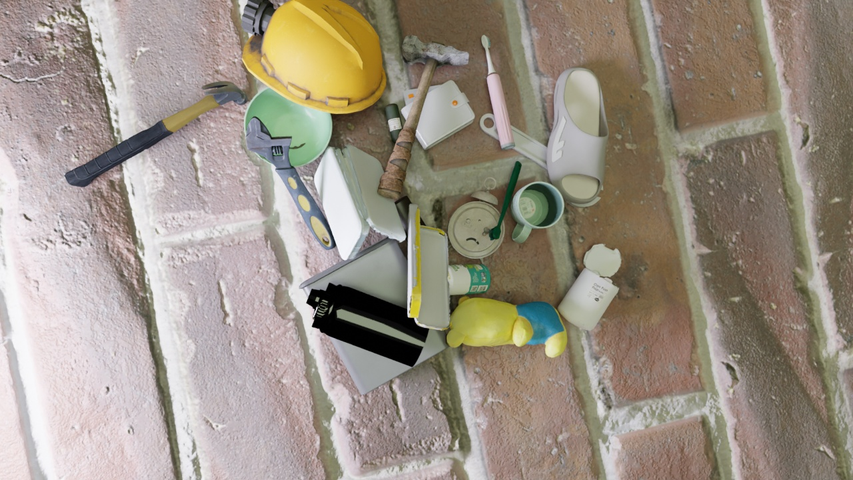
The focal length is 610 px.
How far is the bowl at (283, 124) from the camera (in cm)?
109.2
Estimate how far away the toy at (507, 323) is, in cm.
108.9
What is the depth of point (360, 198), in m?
1.019
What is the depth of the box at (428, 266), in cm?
102.0
